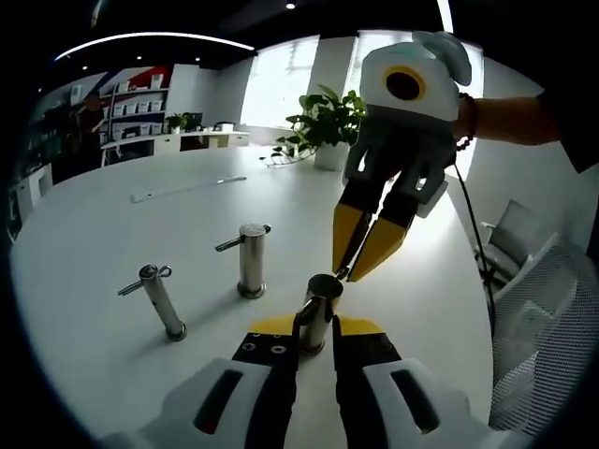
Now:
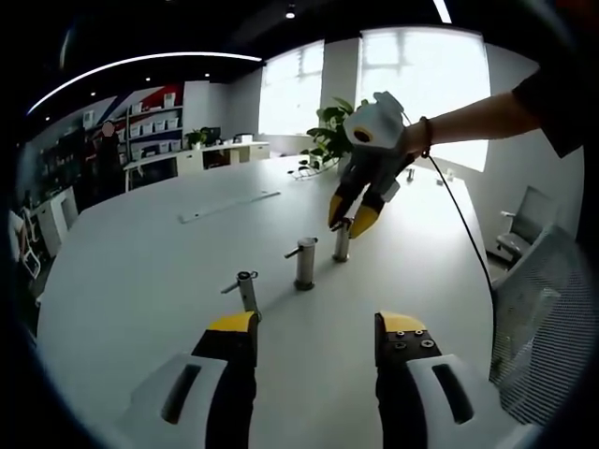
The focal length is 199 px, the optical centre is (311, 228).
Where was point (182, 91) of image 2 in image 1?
[171, 73]
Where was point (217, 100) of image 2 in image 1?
[204, 86]
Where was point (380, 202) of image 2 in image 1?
moved
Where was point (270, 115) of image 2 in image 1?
[253, 105]
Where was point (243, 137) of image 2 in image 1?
[224, 126]
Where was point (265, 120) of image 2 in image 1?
[248, 110]
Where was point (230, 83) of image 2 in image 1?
[219, 70]
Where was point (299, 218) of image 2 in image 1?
[261, 205]
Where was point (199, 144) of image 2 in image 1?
[179, 129]
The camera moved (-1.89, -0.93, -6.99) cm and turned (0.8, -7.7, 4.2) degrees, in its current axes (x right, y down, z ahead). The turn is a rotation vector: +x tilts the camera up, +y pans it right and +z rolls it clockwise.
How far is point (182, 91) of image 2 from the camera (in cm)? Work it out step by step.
Same point in image 1: (171, 73)
Lens distortion: too large to triangulate
Estimated depth ≈ 349.3 cm
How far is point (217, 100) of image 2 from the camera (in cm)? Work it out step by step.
Same point in image 1: (204, 86)
Lens distortion: too large to triangulate
Estimated depth ≈ 432.5 cm
